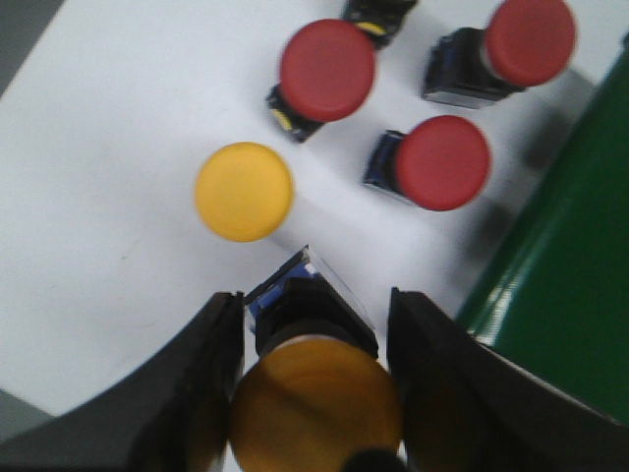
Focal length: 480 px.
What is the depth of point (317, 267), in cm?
15.3
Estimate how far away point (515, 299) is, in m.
0.204
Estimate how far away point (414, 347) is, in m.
0.106
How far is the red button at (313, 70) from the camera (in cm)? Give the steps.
Actual size ≈ 3.6 cm
Edges: (280, 70), (373, 70)
Size in the image = 373 - 280 = 93 px
Depth = focal length * actual size / size in the image = 480 * 3.6 / 93 = 18.6 cm
